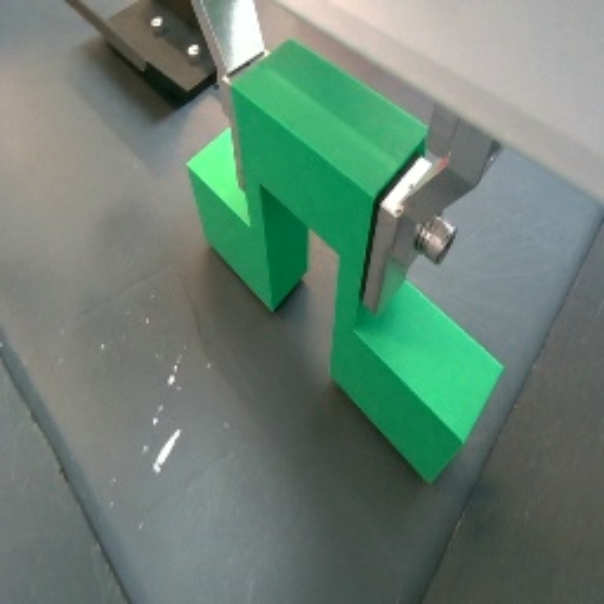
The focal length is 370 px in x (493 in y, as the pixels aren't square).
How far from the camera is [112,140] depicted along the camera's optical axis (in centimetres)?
27.4

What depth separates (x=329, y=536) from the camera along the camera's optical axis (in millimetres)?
163

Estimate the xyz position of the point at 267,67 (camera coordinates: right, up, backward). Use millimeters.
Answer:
(-10, 65, -135)

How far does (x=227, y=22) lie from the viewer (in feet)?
0.44

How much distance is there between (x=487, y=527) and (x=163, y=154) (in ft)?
0.84

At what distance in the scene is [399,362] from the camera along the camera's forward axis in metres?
0.14

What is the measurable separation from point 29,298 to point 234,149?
154 mm

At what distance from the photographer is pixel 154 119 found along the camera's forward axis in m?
0.28

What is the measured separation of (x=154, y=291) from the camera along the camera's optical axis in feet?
0.71

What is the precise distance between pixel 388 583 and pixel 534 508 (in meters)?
0.06

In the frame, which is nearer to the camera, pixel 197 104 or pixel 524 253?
pixel 524 253

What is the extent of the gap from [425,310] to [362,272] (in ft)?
0.13

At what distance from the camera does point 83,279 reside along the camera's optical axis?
0.22 meters

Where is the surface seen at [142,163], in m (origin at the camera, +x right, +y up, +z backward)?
(-0.109, 0.074, -0.262)

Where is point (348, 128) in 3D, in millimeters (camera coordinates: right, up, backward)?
(17, 42, -120)

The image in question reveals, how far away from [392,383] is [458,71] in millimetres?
97

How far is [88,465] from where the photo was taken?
177mm

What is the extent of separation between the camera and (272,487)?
6.78 inches

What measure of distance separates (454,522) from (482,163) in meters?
0.13

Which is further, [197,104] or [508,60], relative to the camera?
[197,104]

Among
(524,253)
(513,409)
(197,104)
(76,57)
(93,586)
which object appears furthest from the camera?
(76,57)

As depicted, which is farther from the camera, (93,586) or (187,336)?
(187,336)

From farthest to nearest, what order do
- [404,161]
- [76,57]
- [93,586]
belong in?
1. [76,57]
2. [93,586]
3. [404,161]
